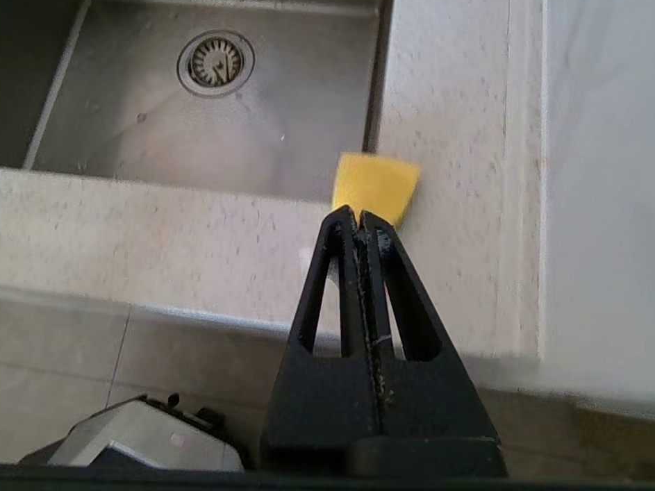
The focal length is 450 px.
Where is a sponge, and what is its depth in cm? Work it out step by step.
Position in the image: (378, 181)
Edge pixels: (335, 178), (411, 199)
Apparent size = √((411 - 335)² + (199 - 178)²) = 79 px
Actual size ≈ 6.2 cm
Depth = focal length × actual size / apparent size = 450 × 6.2 / 79 = 35.3 cm
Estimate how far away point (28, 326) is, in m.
1.21
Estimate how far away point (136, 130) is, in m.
0.61
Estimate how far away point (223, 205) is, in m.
0.36
